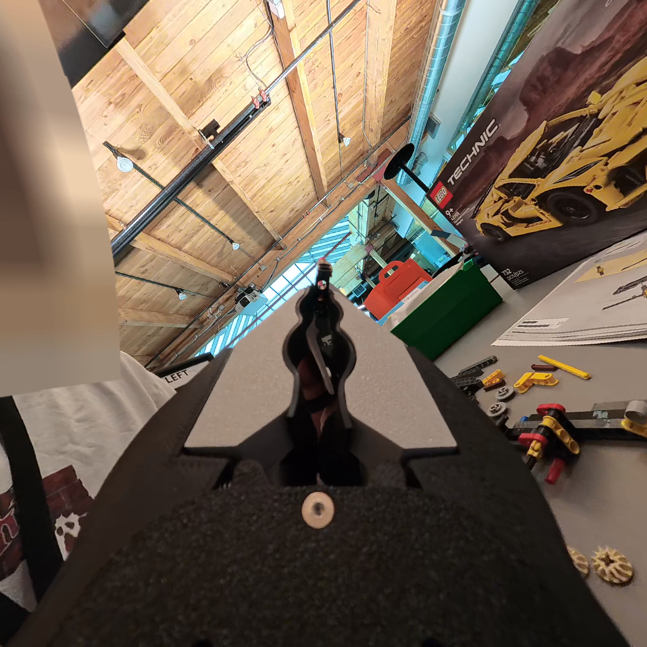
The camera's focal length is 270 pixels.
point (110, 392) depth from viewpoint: 0.31 m
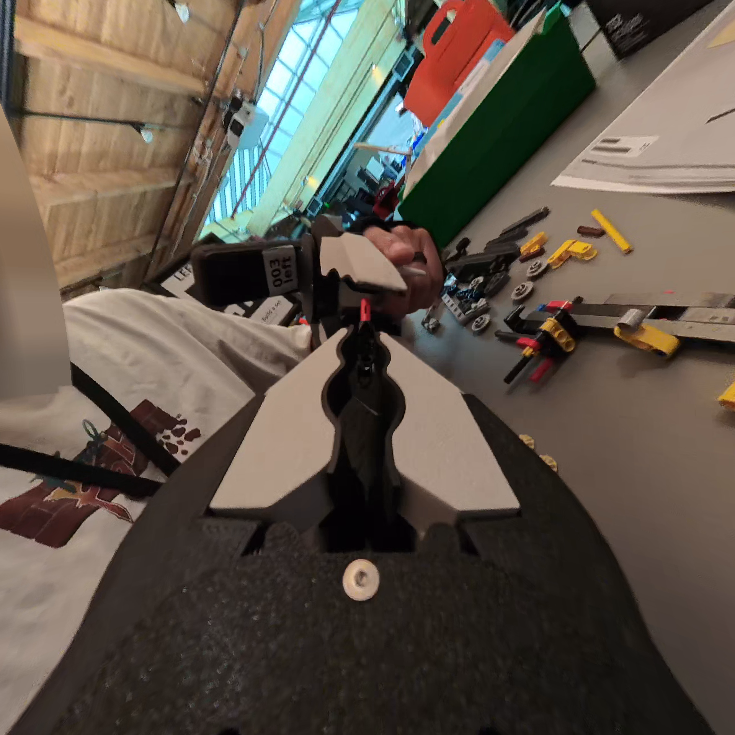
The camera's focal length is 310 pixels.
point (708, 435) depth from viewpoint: 0.11 m
